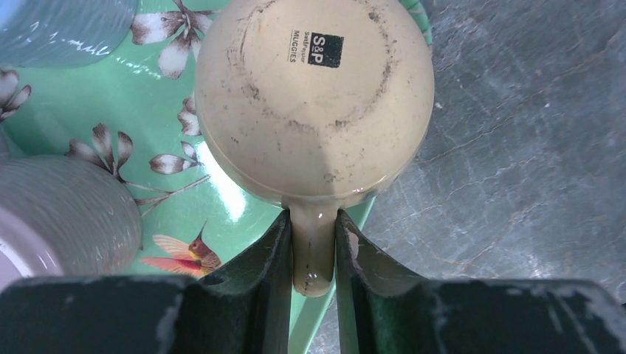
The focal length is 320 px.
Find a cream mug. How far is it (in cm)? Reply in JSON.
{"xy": [314, 96], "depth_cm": 10.2}
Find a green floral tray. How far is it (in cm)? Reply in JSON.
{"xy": [74, 110], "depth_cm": 18.7}
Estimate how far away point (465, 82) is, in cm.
21.1
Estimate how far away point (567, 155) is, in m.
0.232
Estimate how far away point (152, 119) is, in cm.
19.2
